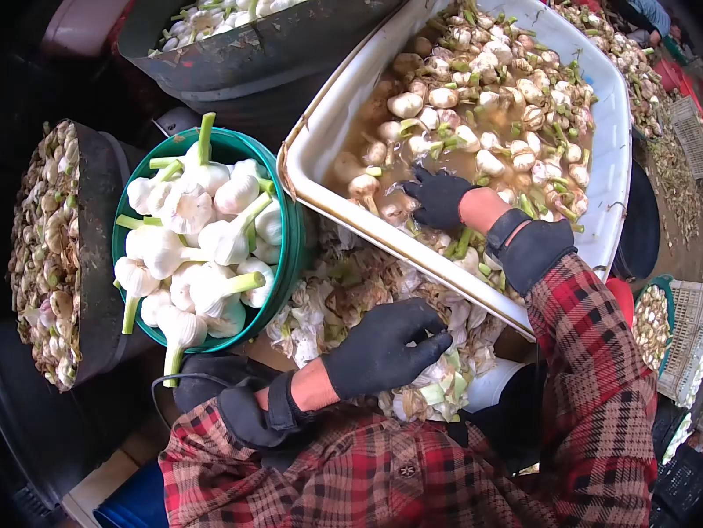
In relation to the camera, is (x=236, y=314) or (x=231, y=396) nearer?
(x=231, y=396)

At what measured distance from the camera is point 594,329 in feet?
0.48

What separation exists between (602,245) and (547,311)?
25.1 cm

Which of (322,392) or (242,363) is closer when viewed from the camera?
(322,392)

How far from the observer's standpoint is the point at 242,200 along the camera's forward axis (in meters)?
0.27

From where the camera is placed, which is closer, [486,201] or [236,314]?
[486,201]

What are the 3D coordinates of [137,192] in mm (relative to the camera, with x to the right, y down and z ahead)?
(-303, -104, 283)

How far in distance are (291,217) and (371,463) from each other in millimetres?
286

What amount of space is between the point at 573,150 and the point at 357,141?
0.44 m

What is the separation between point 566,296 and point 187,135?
0.48 m

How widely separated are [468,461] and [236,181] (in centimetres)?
37.0

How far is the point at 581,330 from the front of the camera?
159 mm

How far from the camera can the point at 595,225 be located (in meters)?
0.33

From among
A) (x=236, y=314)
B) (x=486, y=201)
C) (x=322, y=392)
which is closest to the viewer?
(x=322, y=392)

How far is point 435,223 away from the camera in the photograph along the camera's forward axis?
0.36 metres

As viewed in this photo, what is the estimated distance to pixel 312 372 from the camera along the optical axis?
231 mm

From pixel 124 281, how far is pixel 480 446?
1.890 ft

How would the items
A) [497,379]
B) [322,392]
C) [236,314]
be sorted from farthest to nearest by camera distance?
[497,379]
[236,314]
[322,392]

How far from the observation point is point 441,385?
370mm

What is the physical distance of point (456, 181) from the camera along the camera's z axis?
0.35 metres

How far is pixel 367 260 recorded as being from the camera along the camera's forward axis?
0.54 metres

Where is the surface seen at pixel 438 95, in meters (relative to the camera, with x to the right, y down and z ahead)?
(0.145, -0.287, 0.378)

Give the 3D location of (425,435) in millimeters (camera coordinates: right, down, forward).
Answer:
(81, 188, 246)
